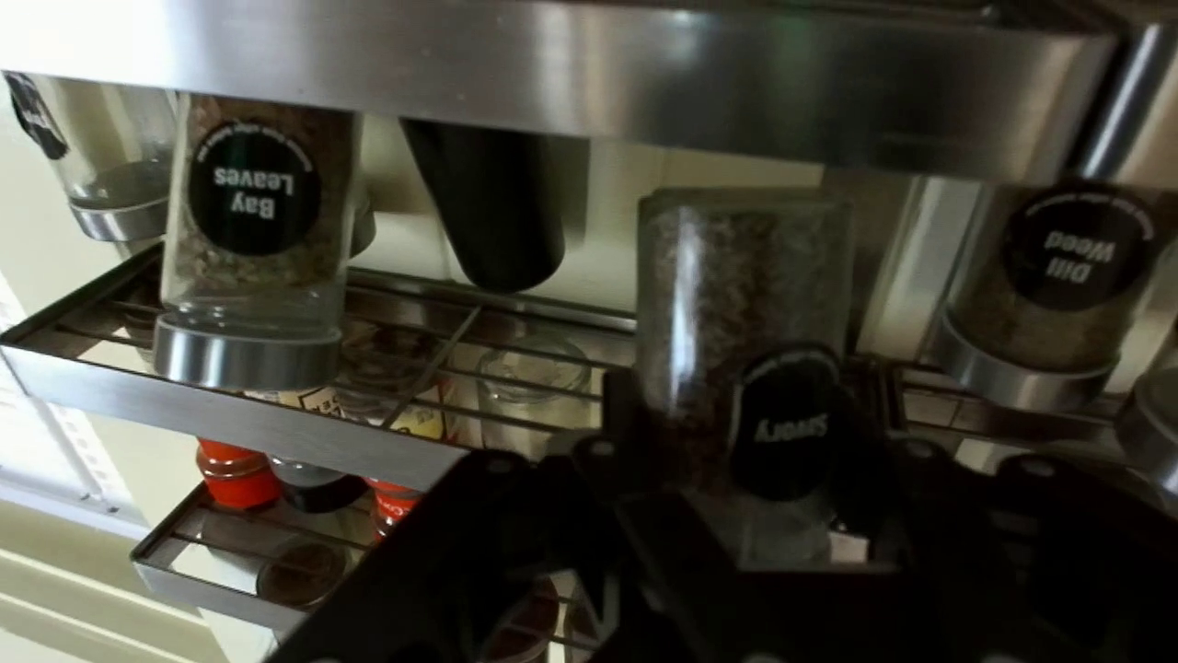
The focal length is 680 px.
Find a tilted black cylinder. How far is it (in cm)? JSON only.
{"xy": [496, 212], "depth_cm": 20.1}
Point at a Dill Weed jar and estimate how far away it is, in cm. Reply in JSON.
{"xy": [1050, 275], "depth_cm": 15.8}
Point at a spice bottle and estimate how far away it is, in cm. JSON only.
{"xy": [719, 304], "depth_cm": 12.7}
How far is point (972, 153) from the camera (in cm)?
11.5
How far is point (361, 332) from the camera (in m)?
0.264
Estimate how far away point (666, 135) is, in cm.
12.8
